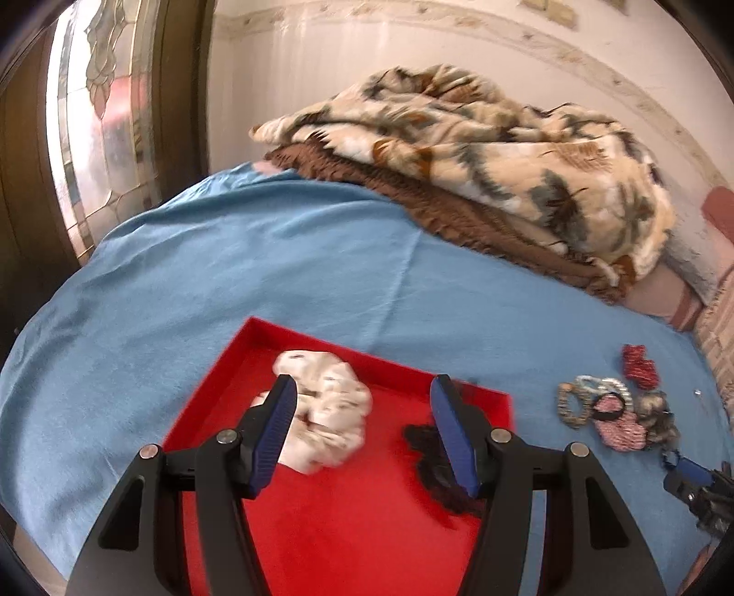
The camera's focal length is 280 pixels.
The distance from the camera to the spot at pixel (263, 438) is 78 millimeters.
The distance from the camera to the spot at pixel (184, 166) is 743 millimeters.
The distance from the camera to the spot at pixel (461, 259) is 437 millimeters.
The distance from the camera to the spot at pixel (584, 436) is 216 millimeters.
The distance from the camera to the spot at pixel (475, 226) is 465 millimeters.
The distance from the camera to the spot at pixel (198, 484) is 53 millimeters.
